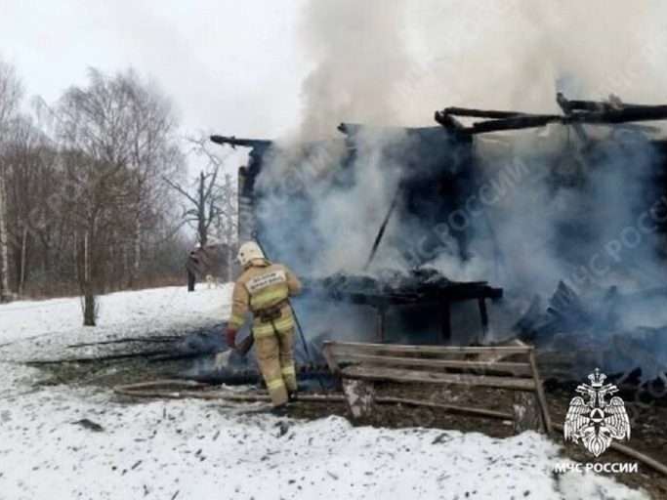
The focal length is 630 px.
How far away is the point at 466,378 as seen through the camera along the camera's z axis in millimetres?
5066

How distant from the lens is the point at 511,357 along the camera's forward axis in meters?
6.53

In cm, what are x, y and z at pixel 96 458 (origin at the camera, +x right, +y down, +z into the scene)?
(-204, 180, 542)

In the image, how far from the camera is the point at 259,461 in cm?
503

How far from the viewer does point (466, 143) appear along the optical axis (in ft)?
33.2

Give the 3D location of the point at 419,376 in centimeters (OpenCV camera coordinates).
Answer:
(73, 108, 538)

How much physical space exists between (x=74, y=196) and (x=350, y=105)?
28.6 feet

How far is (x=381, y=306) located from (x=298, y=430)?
319cm

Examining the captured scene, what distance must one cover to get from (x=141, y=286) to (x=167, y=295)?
7.92 metres

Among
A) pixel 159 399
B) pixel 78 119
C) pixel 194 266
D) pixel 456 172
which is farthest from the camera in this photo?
pixel 78 119

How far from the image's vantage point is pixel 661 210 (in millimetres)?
9582

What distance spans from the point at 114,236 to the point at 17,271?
8.71m

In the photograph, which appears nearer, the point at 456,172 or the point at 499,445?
the point at 499,445

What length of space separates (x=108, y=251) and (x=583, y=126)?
69.7 feet

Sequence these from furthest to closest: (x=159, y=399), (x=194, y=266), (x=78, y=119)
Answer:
(x=78, y=119) → (x=194, y=266) → (x=159, y=399)

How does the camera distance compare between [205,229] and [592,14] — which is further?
[205,229]

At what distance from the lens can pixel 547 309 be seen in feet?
28.2

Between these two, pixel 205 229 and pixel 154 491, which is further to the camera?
pixel 205 229

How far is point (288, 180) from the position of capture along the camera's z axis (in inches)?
445

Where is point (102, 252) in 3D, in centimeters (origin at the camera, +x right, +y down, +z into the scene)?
(-566, 6, 1539)

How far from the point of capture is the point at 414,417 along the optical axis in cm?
589

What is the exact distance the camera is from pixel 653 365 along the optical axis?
21.1 ft

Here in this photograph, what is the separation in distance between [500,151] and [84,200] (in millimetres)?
9185
